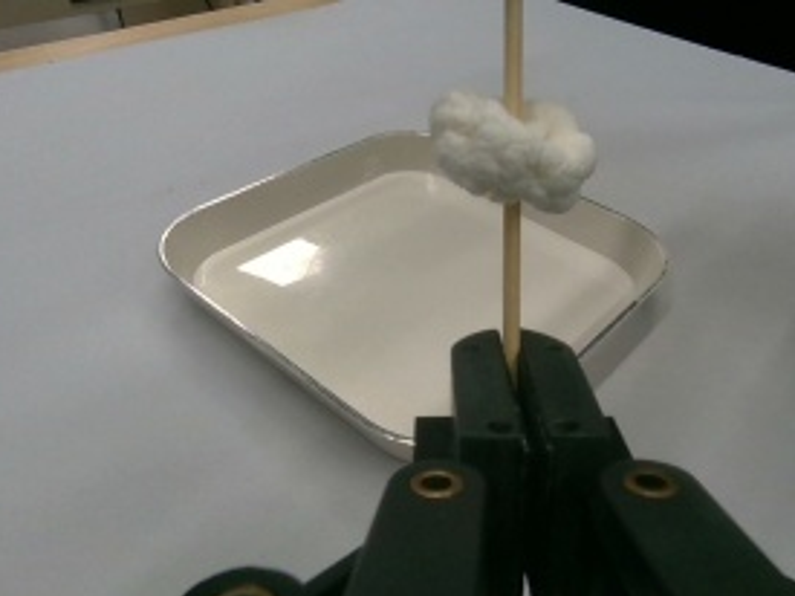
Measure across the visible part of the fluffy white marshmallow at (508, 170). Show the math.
Actual size ≈ 1.4 cm
Endpoints: (505, 202), (515, 119)
Apparent size = √((515 − 505)² + (202 − 119)²) = 84 px
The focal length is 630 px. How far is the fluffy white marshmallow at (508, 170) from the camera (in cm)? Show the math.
Depth = focal length × actual size ÷ apparent size = 630 × 1.4 ÷ 84 = 10.5 cm
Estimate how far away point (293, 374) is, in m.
0.185
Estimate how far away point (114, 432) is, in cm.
18.4
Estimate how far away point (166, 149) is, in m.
0.310
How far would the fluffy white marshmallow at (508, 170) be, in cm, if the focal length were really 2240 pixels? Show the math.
Depth = focal length × actual size ÷ apparent size = 2240 × 1.4 ÷ 84 = 37.3 cm
